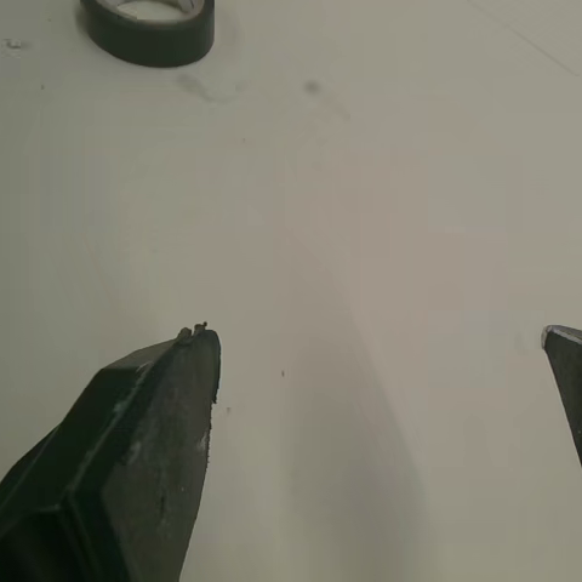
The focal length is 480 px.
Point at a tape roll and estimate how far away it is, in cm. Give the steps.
Pixel: (150, 28)
Opposite edges: (90, 33), (212, 33)
Apparent size = 212 - 90 = 122 px
Actual size ≈ 4.9 cm
Distance from the camera = focal length · actual size / apparent size = 480 · 4.9 / 122 = 19.3 cm
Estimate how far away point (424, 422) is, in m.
0.151
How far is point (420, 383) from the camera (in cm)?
15.7
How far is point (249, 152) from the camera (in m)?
0.191
